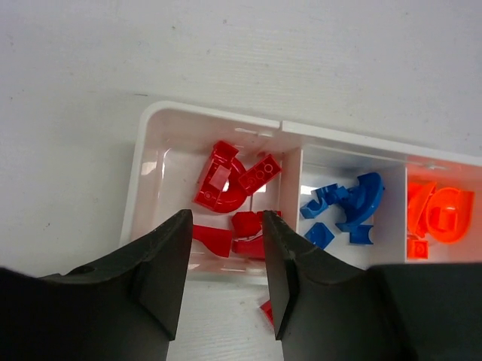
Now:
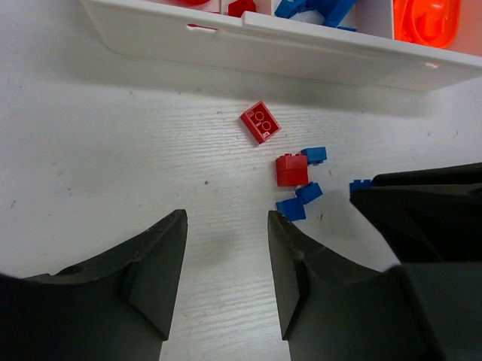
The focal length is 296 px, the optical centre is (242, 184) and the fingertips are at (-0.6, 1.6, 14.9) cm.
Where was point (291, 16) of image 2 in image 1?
[315, 216]
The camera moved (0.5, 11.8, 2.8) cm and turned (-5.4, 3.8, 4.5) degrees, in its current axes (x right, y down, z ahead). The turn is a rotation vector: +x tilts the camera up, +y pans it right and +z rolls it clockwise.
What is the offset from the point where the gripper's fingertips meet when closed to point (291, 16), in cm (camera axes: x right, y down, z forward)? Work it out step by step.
In image 1: (315, 216)
Lens distortion: small
With the camera's turn undone = (315, 216) rotated by (5.4, -3.8, -4.5) degrees = (295, 183)
Shift in y = 183 - 16 = 167 px
Pixels from centre = 183 - 184 = -1 px
Depth = (focal length * move down - pixels from centre * move ahead) / shift = (296 * 11.8 - (-1) * 2.8) / 167 = (3492.8 - (-2.8)) / 167 = 3495.6 / 167 = 20.9 cm
Right of the camera ≈ 3.5 cm
Down from the camera ≈ -12.1 cm
From the fingertips = (right, down, depth) - fingertips = (3.5, -12.1, 20.9) - (-0.6, 1.6, 14.9) = (4.1, -13.7, 6.0) cm
Would the fingertips close on that exact spot? no
